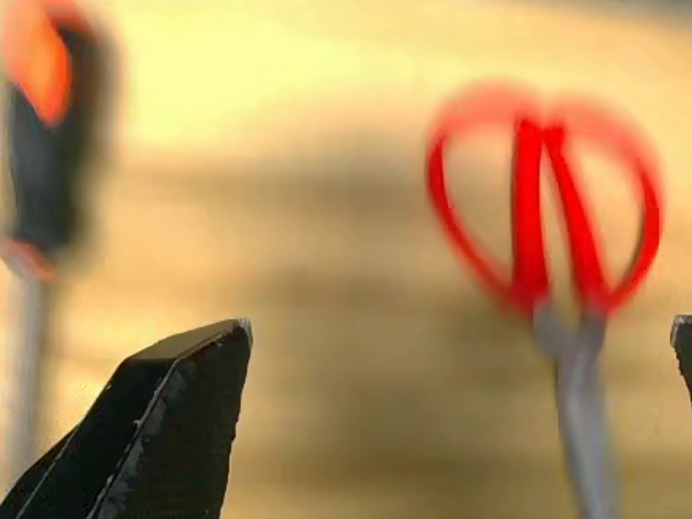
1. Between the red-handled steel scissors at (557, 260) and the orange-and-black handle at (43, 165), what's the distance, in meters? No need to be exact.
roughly 0.16m
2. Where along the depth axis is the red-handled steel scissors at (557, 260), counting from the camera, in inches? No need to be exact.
8in, roughly.
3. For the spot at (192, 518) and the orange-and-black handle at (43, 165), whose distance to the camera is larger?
The more distant is the orange-and-black handle at (43, 165).
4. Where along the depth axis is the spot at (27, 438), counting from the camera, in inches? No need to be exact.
Looks like 6in.
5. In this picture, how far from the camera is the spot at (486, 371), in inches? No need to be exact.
It's roughly 7in from the lens.
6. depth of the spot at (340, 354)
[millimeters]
I'd estimate 176mm.
